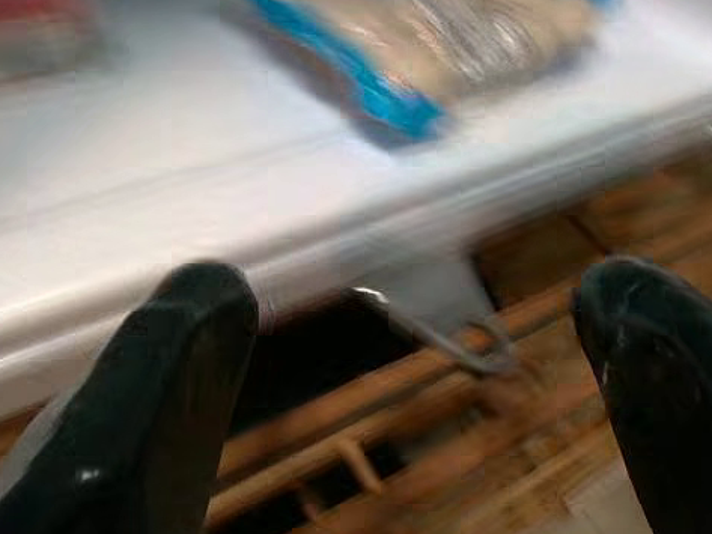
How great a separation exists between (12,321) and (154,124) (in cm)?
6.5

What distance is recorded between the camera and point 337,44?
0.183 m

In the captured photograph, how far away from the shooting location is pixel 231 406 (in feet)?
0.306

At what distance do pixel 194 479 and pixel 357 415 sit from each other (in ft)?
0.324

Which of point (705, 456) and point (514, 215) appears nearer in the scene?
point (705, 456)

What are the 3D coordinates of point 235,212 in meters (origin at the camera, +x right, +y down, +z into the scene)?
(-0.030, -0.013, 0.151)

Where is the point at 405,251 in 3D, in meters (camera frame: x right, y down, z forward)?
(0.014, -0.004, 0.168)

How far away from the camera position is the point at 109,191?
15.0cm

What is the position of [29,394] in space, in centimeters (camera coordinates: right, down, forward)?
(-6.9, 2.7, 13.2)

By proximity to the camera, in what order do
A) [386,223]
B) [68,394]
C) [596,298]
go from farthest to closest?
[386,223] > [596,298] > [68,394]

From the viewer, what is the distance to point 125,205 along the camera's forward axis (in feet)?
0.487

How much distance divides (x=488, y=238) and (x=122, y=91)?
115 mm

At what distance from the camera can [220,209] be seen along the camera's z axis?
15.1 centimetres

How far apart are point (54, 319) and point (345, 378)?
8.1 cm

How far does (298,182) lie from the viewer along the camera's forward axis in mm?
160

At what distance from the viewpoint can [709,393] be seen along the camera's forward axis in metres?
0.065

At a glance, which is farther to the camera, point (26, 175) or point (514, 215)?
point (514, 215)

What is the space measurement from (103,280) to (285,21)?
9.8 centimetres

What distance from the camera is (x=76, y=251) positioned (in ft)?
0.453

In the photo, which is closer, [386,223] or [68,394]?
[68,394]

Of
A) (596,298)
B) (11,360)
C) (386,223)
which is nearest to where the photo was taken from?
(596,298)

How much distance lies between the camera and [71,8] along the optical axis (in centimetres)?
16.2
